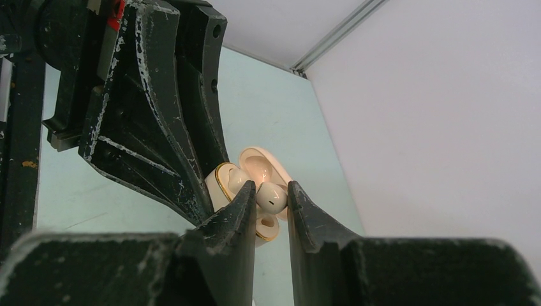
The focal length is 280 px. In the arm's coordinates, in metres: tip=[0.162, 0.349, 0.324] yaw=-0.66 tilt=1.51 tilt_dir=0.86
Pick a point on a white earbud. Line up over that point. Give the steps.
White earbud: pixel (271, 197)
Going straight down, the gripper lands at: (271, 186)
Error right in the picture ≈ -0.003 m
Error up in the picture ≈ -0.009 m
Picture right, in the arm's axes = (cos(yaw), sin(yaw)) = (cos(-0.66), sin(-0.66)) = (0.790, -0.613)
Picture up, in the arm's axes = (-sin(yaw), cos(yaw)) = (0.613, 0.790)
Move = error right × picture right + error up × picture up = -0.003 × (0.790, -0.613) + (-0.009) × (0.613, 0.790) = (-0.008, -0.005) m
Target = tip + move = (0.162, 0.349) + (-0.008, -0.005) = (0.154, 0.344) m
Length of the move = √((-0.008)² + (-0.005)²) = 0.009 m
Lined up before moving (within 0.02 m)? 0.009 < 0.02, so yes
